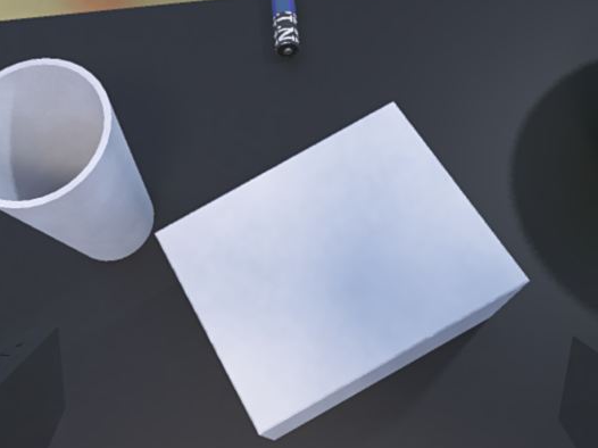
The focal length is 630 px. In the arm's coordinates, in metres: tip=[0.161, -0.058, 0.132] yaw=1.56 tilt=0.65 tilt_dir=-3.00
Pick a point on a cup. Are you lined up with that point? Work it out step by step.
Cup: pixel (48, 148)
Spot straight below the gripper: (323, 426)
Error right in the image ≈ -0.139 m
Error up in the image ≈ 0.134 m
Image right, in the arm's axes = (cos(yaw), sin(yaw)) = (cos(1.56), sin(1.56)) = (0.011, 1.000)
Image up, in the arm's axes = (-sin(yaw), cos(yaw)) = (-1.000, 0.011)
Move = error right × image right + error up × image up = -0.139 × (0.011, 1.000) + 0.134 × (-1.000, 0.011) = (-0.136, -0.138) m
New position = tip + move = (0.161, -0.058) + (-0.136, -0.138) = (0.025, -0.196) m
Length of the move = √((-0.136)² + (-0.138)²) = 0.194 m
Lined up (within 0.02 m)? 0.194 ≥ 0.02, so no
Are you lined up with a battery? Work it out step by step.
Battery: pixel (284, 17)
Spot straight below the gripper: (323, 426)
Error right in the image ≈ -0.019 m
Error up in the image ≈ 0.236 m
Image right, in the arm's axes = (cos(yaw), sin(yaw)) = (cos(1.56), sin(1.56)) = (0.011, 1.000)
Image up, in the arm's axes = (-sin(yaw), cos(yaw)) = (-1.000, 0.011)
Move = error right × image right + error up × image up = -0.019 × (0.011, 1.000) + 0.236 × (-1.000, 0.011) = (-0.236, -0.016) m
New position = tip + move = (0.161, -0.058) + (-0.236, -0.016) = (-0.075, -0.074) m
Length of the move = √((-0.236)² + (-0.016)²) = 0.237 m
Lined up (within 0.02 m)? 0.237 ≥ 0.02, so no
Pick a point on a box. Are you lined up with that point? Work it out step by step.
Box: pixel (338, 270)
Spot straight below the gripper: (323, 426)
Error right in the image ≈ 0.008 m
Error up in the image ≈ 0.060 m
Image right, in the arm's axes = (cos(yaw), sin(yaw)) = (cos(1.56), sin(1.56)) = (0.011, 1.000)
Image up, in the arm's axes = (-sin(yaw), cos(yaw)) = (-1.000, 0.011)
Move = error right × image right + error up × image up = 0.008 × (0.011, 1.000) + 0.060 × (-1.000, 0.011) = (-0.060, 0.009) m
New position = tip + move = (0.161, -0.058) + (-0.060, 0.009) = (0.101, -0.049) m
Length of the move = √((-0.060)² + 0.009²) = 0.061 m
Lined up (within 0.02 m)? 0.061 ≥ 0.02, so no
